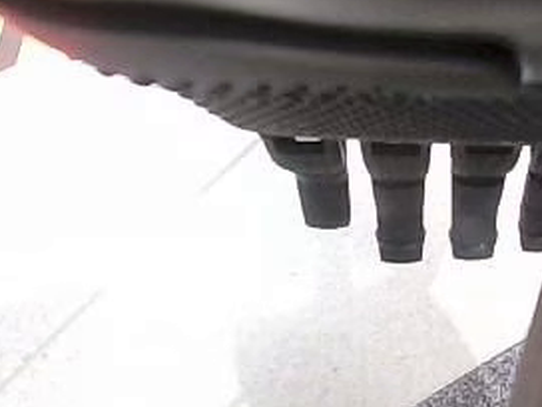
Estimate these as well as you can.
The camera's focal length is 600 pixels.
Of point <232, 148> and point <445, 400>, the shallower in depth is point <445, 400>.
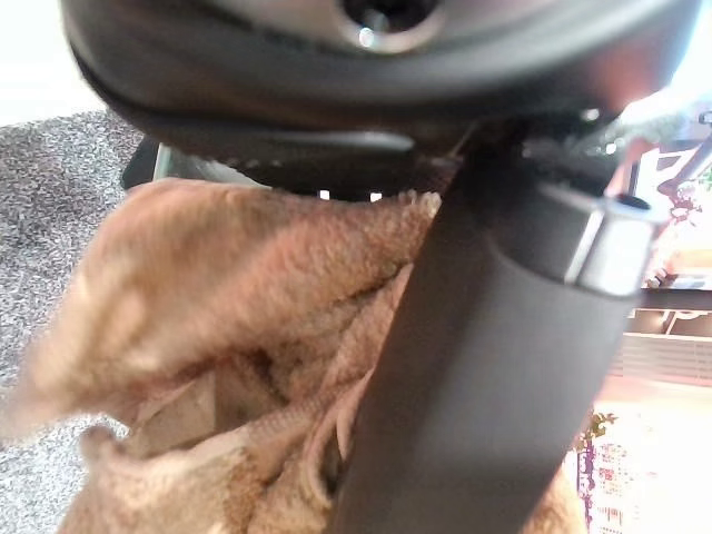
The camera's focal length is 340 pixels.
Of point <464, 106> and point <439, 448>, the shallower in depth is point <464, 106>.
